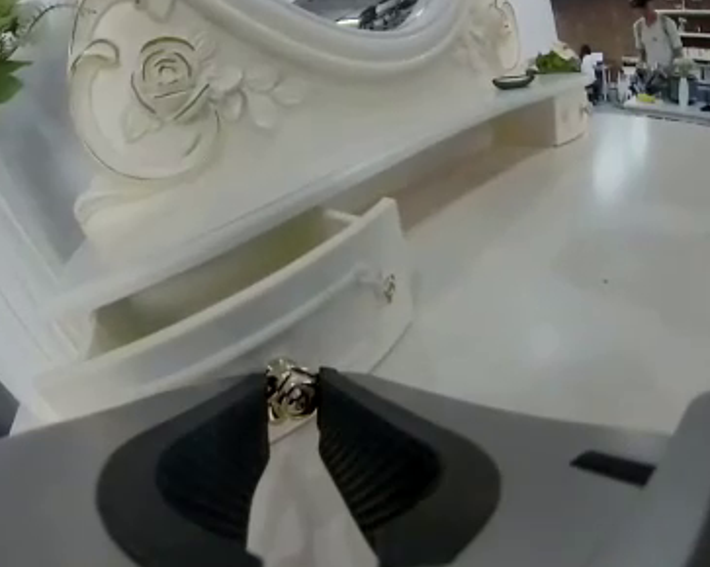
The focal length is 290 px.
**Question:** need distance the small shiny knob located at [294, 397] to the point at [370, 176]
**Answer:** 13.0 centimeters.

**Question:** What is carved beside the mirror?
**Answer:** A rose with leaves is carved in relief beside the mirror.

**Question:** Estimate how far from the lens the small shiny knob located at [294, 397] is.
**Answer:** 10.8 centimeters.

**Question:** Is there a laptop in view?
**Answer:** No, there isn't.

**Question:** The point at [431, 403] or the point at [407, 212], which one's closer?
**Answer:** The point at [431, 403].

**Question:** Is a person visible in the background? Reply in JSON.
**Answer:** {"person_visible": true}

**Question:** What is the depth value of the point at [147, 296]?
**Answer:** 12.8 centimeters.

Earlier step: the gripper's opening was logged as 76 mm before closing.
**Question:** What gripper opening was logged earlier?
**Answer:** 76 mm

